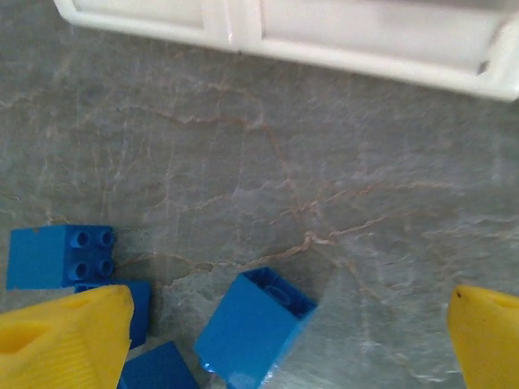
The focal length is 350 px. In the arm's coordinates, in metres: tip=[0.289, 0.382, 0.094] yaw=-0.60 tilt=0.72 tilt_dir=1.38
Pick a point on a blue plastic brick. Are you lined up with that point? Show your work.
Blue plastic brick: pixel (255, 326)
Going straight down, the gripper lands at: (343, 277)
Error right in the image ≈ -0.029 m
Error up in the image ≈ -0.015 m
Image right, in the arm's axes = (cos(yaw), sin(yaw)) = (cos(-0.60), sin(-0.60)) = (0.825, -0.565)
Image up, in the arm's axes = (-sin(yaw), cos(yaw)) = (0.565, 0.825)
Move = error right × image right + error up × image up = -0.029 × (0.825, -0.565) + (-0.015) × (0.565, 0.825) = (-0.032, 0.004) m
Goal = tip + move = (0.289, 0.382) + (-0.032, 0.004) = (0.257, 0.386) m
Length of the move = √((-0.032)² + 0.004²) = 0.032 m
Lined up (within 0.02 m)? 0.032 ≥ 0.02, so no
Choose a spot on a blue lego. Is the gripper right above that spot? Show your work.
Blue lego: pixel (139, 288)
Going straight down, the gripper lands at: (343, 277)
Error right in the image ≈ -0.103 m
Error up in the image ≈ -0.007 m
Image right, in the arm's axes = (cos(yaw), sin(yaw)) = (cos(-0.60), sin(-0.60)) = (0.825, -0.565)
Image up, in the arm's axes = (-sin(yaw), cos(yaw)) = (0.565, 0.825)
Move = error right × image right + error up × image up = -0.103 × (0.825, -0.565) + (-0.007) × (0.565, 0.825) = (-0.089, 0.052) m
Goal = tip + move = (0.289, 0.382) + (-0.089, 0.052) = (0.200, 0.434) m
Length of the move = √((-0.089)² + 0.052²) = 0.103 m
Lined up (within 0.02 m)? 0.103 ≥ 0.02, so no
